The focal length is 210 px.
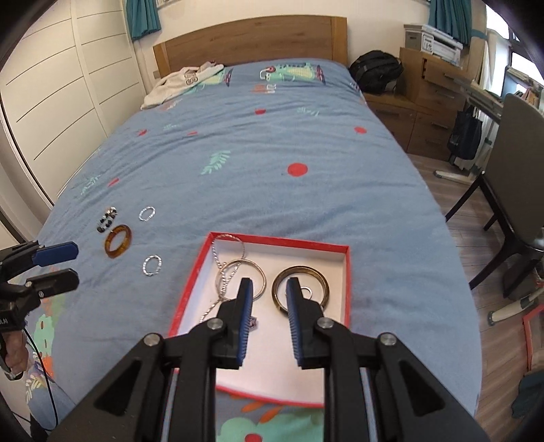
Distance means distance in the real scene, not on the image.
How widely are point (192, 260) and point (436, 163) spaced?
1.83m

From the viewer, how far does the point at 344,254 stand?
0.28 m

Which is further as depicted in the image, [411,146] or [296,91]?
[411,146]

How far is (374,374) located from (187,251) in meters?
0.32

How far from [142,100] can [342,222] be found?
2.13m

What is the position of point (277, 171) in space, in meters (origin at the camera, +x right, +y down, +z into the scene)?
(0.020, -0.124, 0.441)

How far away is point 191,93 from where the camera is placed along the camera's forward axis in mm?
1027

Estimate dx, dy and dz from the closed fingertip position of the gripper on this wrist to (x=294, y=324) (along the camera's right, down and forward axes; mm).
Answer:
(10, 5, -45)

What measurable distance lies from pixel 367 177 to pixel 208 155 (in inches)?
15.62

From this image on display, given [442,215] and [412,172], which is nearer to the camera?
[442,215]

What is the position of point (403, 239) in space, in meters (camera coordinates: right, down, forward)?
(0.227, 0.017, 0.300)

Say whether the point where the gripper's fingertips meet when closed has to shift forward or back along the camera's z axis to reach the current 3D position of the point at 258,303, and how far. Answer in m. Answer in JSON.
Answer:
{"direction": "forward", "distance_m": 0.139}

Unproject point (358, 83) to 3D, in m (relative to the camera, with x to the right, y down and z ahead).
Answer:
(0.599, -0.980, 1.056)

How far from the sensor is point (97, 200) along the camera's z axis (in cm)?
46.6

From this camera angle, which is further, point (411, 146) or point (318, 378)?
point (411, 146)

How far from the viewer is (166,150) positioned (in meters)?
0.57

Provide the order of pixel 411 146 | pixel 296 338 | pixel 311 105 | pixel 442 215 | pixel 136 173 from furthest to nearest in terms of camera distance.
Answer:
pixel 411 146
pixel 311 105
pixel 136 173
pixel 442 215
pixel 296 338

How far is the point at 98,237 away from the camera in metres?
0.38

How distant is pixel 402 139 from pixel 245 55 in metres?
1.35

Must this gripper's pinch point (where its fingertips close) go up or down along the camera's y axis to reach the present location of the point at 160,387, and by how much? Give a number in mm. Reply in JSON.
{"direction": "down", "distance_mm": 18}

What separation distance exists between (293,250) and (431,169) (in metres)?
1.57

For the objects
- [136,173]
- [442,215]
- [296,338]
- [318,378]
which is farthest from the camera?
[136,173]

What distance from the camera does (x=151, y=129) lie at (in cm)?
74.6

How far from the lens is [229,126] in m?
0.61

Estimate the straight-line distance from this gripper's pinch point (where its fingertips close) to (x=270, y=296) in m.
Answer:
0.15

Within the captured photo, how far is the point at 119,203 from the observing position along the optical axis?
0.44m

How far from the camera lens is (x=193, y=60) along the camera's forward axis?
1.21 metres
